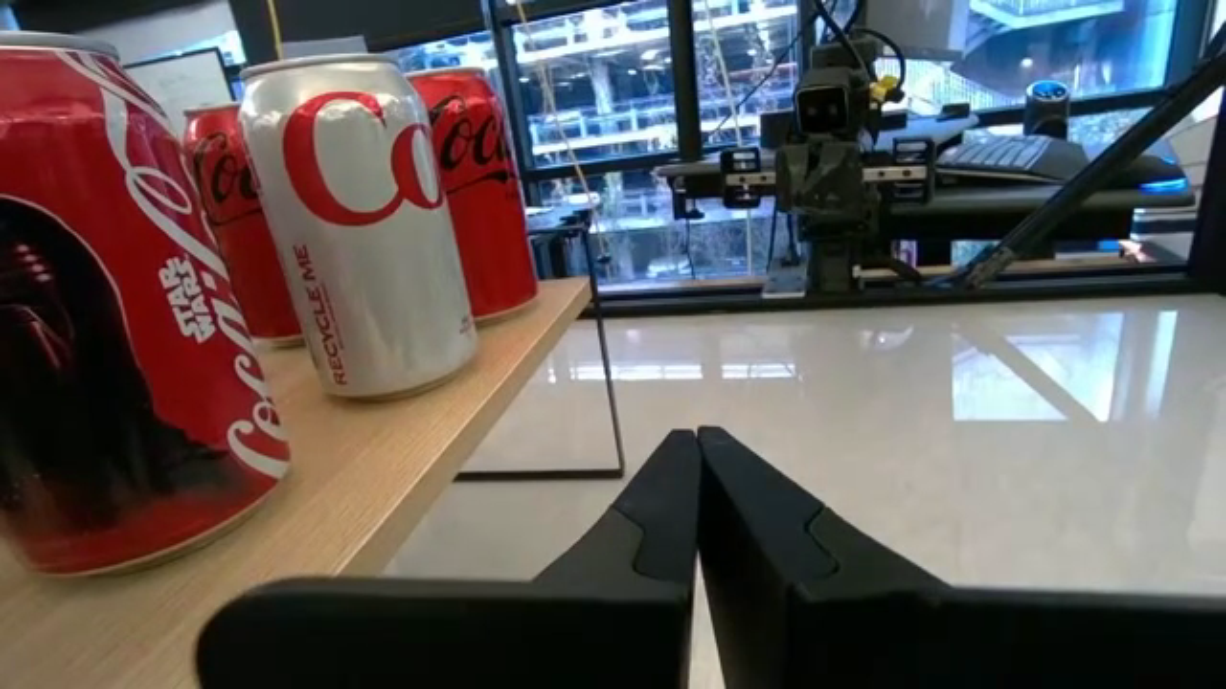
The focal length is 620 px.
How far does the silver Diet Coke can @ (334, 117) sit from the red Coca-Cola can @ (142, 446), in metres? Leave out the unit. 0.115
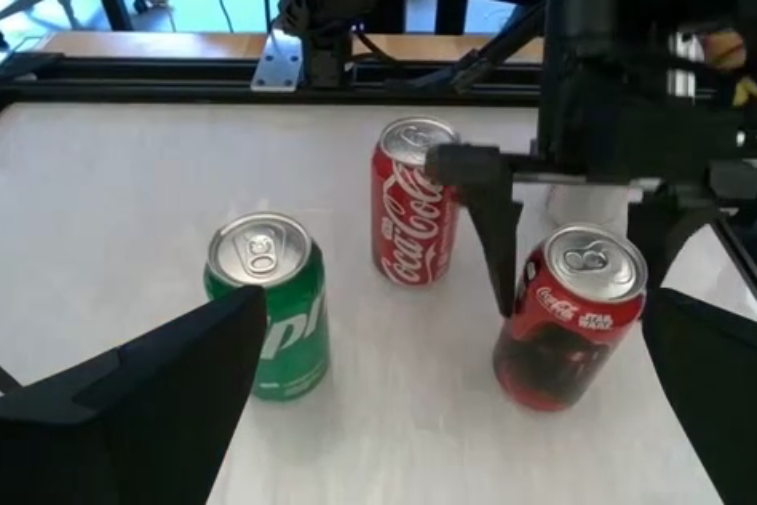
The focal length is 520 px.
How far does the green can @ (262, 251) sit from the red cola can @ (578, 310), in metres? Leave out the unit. 0.164
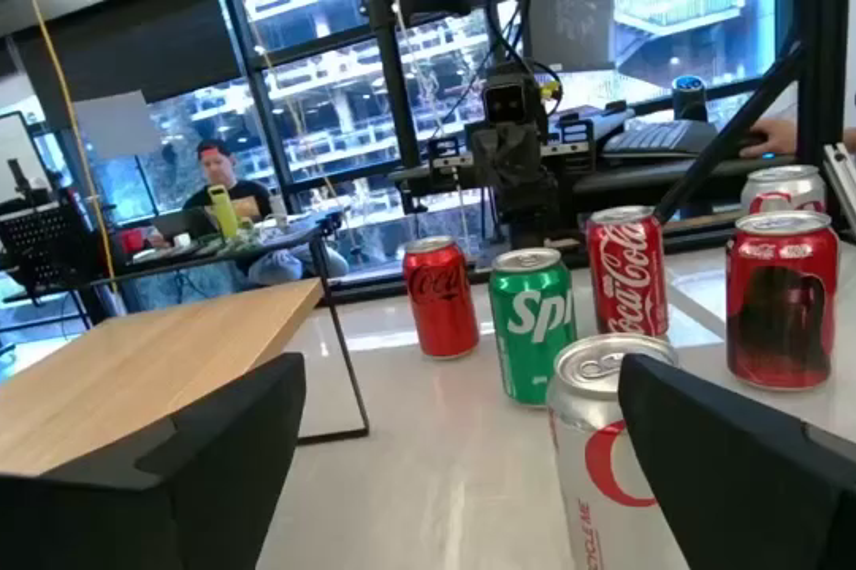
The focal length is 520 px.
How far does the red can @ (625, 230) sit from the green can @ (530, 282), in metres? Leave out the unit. 0.129
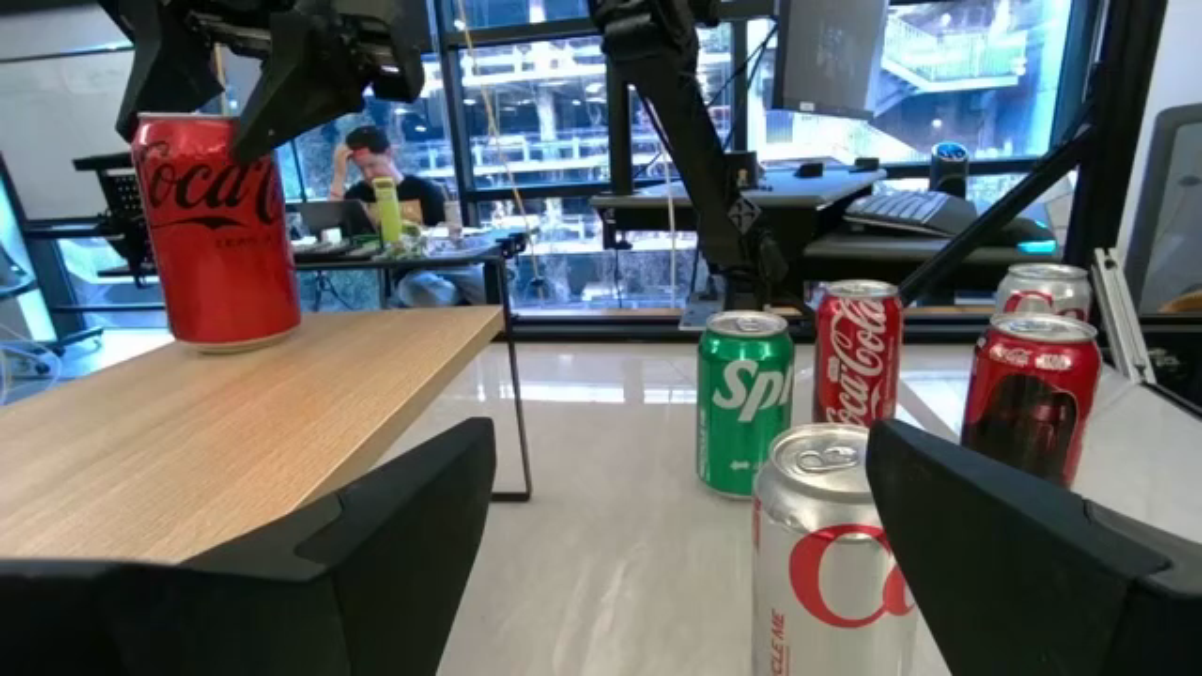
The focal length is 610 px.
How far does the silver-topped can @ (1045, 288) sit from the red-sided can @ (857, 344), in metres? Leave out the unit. 0.167
